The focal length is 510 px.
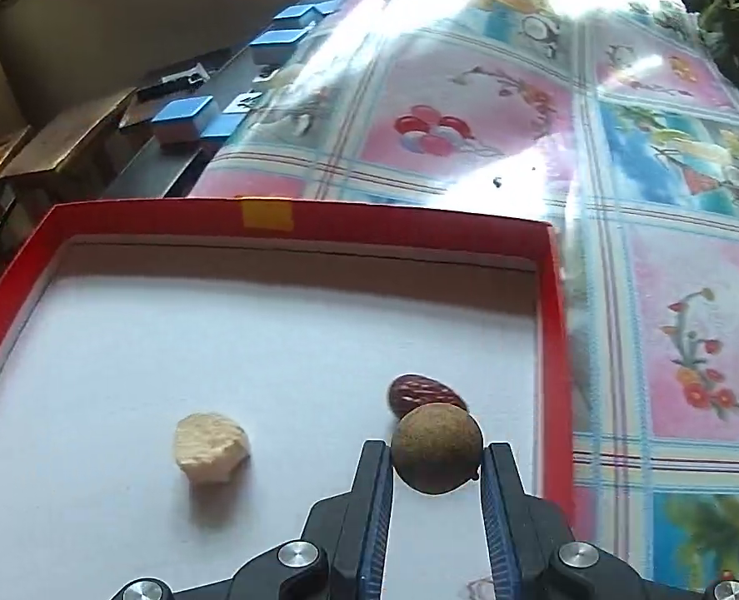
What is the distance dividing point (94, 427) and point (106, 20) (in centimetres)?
160.9

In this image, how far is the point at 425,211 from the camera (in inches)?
8.39

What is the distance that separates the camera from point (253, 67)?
1.289ft

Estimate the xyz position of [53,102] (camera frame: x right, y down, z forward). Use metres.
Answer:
(-1.149, -0.717, 1.494)

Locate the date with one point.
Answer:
[418,392]

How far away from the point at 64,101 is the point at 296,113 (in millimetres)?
1700

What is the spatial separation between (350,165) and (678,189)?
0.636ft

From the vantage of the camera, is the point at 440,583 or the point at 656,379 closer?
the point at 440,583

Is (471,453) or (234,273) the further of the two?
(234,273)

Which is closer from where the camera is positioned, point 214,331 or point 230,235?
point 214,331

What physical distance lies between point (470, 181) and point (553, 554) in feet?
0.772

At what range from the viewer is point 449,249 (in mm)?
224

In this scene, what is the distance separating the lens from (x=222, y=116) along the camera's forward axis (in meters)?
0.334

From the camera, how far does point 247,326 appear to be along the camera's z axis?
0.707ft

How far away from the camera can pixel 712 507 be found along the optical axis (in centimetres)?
14.5

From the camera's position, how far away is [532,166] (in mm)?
285

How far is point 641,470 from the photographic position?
16.1 centimetres

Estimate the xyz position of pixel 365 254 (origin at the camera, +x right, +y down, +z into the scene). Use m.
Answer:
(-0.002, -0.021, 0.236)
